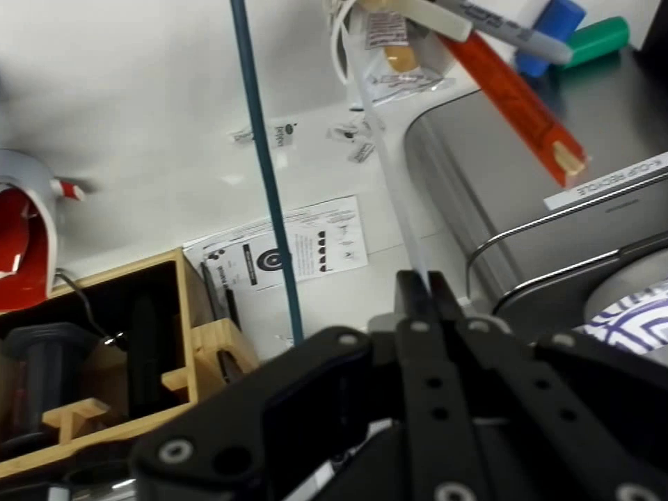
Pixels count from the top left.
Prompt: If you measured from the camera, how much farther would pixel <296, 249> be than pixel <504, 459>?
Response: Approx. 54.1cm

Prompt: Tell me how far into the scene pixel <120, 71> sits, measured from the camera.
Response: Approx. 39.4cm

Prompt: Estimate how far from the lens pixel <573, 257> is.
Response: Approx. 38.7cm

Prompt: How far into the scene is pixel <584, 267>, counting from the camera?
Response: Approx. 38.2cm

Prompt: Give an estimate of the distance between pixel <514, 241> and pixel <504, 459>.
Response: Approx. 34.2cm

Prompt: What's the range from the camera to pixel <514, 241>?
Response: Approx. 40.7cm

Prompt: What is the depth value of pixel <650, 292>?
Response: Approx. 35.9cm

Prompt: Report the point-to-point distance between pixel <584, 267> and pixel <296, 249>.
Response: Approx. 33.8cm

